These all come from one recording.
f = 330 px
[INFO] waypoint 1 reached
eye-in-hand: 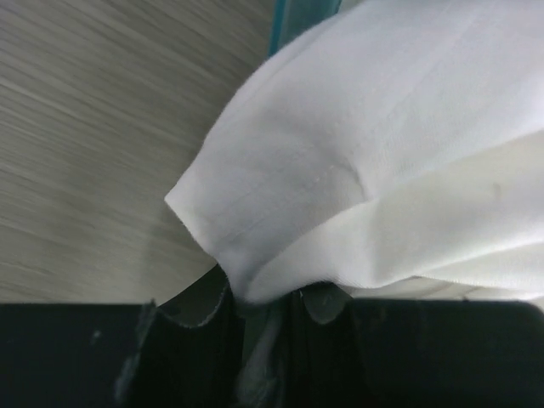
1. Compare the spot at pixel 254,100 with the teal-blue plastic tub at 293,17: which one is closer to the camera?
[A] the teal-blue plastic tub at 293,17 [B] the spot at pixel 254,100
[B]
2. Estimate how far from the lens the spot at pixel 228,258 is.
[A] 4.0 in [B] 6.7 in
[A]
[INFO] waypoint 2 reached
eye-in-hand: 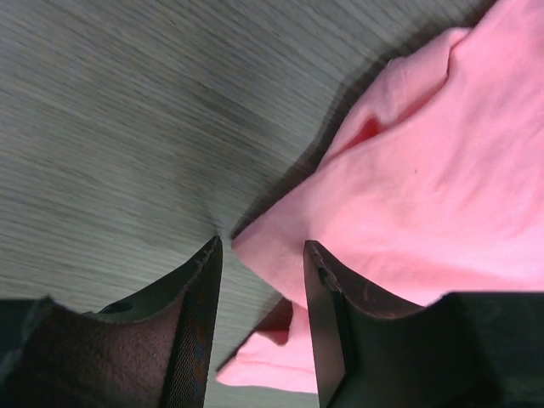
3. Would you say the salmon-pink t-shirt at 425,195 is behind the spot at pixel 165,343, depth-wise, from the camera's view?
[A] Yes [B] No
[A]
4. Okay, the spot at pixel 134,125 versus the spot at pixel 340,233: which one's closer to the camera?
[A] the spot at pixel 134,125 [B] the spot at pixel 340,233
[A]
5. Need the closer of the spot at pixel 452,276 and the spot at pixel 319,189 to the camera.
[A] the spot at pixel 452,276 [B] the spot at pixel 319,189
[B]
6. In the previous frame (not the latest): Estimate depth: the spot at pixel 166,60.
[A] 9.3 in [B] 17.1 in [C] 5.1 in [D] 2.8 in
[C]
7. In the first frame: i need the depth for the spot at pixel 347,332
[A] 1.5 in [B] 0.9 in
[A]
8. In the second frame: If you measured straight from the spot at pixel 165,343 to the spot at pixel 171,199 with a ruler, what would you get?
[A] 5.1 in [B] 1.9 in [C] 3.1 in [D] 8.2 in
[C]
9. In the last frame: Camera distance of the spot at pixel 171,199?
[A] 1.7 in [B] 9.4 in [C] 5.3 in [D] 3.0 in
[C]
